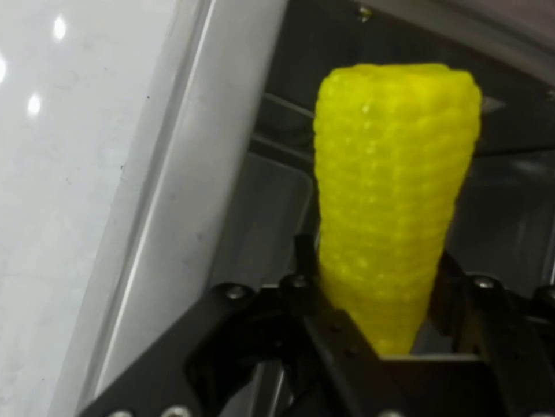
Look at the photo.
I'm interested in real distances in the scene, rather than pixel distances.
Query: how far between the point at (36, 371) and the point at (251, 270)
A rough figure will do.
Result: Roughly 20 centimeters.
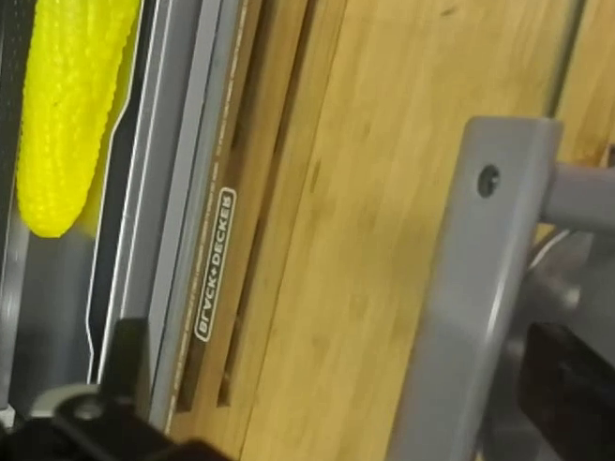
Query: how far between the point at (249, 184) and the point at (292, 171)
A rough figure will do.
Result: Roughly 2 centimeters.
